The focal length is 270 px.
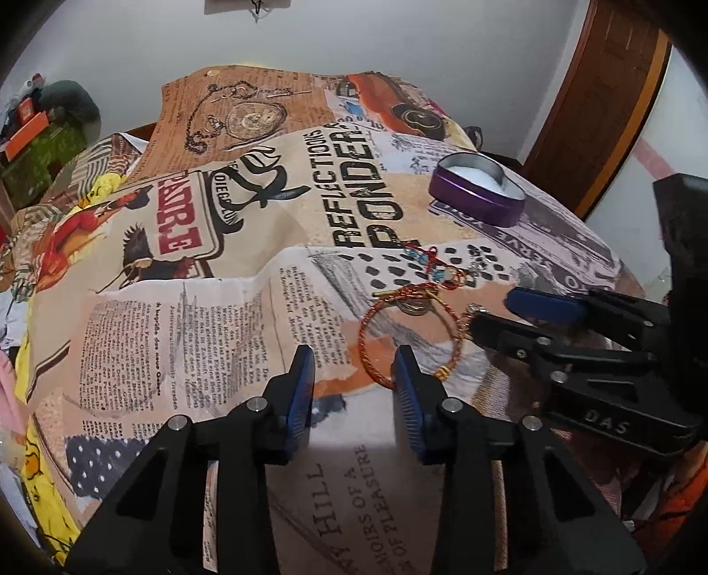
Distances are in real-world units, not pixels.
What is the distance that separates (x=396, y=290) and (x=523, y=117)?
2.241 meters

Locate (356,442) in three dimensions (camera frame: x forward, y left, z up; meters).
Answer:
(0.104, -0.001, -0.068)

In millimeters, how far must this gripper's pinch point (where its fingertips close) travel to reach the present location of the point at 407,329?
37

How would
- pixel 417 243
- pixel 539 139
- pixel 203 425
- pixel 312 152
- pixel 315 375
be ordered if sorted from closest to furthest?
pixel 203 425
pixel 315 375
pixel 417 243
pixel 312 152
pixel 539 139

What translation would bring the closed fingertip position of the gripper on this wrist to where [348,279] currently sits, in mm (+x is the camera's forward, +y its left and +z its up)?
(36, 3, 39)

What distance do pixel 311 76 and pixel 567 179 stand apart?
181.5cm

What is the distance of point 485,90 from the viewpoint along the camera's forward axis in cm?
129.2

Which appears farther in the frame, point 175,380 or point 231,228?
point 231,228

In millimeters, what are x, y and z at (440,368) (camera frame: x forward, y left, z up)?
(129, -44, -42)

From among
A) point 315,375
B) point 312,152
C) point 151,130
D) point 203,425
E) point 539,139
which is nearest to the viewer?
point 203,425

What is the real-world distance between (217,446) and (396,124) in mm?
703

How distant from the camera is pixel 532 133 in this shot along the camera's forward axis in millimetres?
1582

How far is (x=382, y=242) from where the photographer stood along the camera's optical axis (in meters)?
0.204

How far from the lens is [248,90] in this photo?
463 millimetres

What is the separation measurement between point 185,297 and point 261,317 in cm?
6.0

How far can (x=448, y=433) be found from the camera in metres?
0.069

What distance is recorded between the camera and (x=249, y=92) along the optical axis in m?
0.464

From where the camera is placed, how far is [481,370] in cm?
12.8

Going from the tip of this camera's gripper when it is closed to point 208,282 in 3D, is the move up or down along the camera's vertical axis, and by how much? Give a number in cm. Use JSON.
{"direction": "up", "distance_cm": 3.7}

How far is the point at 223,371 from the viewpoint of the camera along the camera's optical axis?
0.454 ft

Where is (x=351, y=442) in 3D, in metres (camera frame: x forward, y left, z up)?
(0.104, 0.001, -0.068)

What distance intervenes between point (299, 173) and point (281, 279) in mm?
132

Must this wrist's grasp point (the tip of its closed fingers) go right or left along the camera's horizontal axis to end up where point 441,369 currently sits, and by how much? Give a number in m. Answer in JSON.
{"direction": "right", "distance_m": 0.045}

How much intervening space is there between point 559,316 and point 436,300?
0.087 metres

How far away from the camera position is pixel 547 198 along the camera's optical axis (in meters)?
0.289

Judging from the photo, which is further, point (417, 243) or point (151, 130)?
point (151, 130)

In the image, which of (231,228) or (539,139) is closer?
(231,228)
